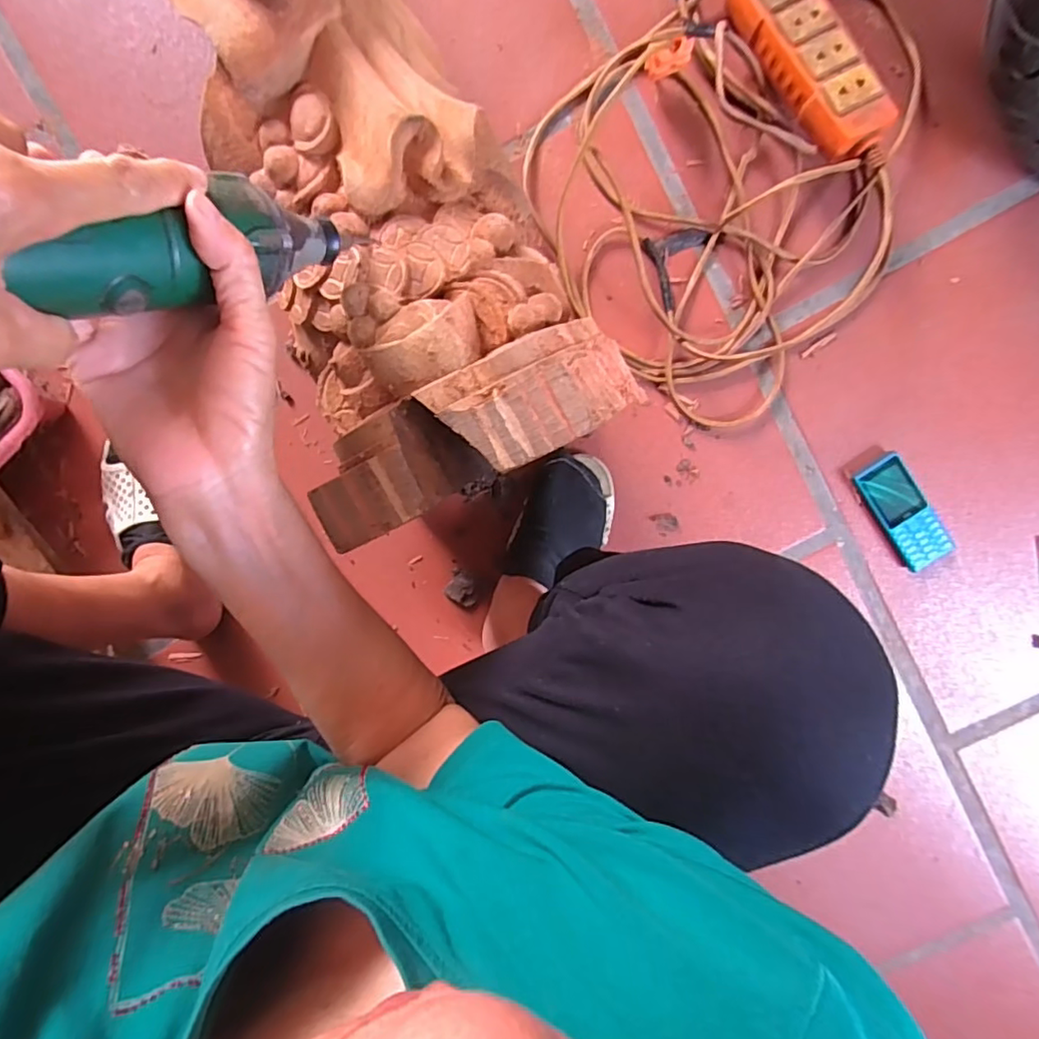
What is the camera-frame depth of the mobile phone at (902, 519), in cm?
61.1
